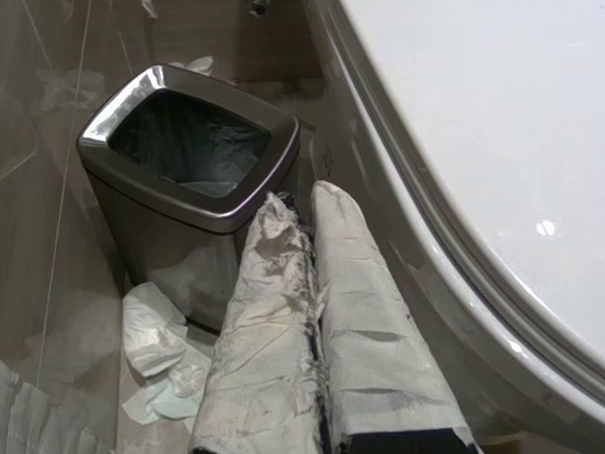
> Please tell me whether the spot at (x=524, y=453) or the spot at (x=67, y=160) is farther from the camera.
the spot at (x=524, y=453)
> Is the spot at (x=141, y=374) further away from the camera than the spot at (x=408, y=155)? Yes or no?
yes
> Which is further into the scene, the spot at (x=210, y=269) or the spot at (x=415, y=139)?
the spot at (x=210, y=269)
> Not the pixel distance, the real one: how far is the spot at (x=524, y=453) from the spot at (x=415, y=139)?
49.5 centimetres
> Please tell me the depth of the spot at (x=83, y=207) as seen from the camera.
68.7 centimetres
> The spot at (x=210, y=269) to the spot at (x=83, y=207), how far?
17.6 centimetres
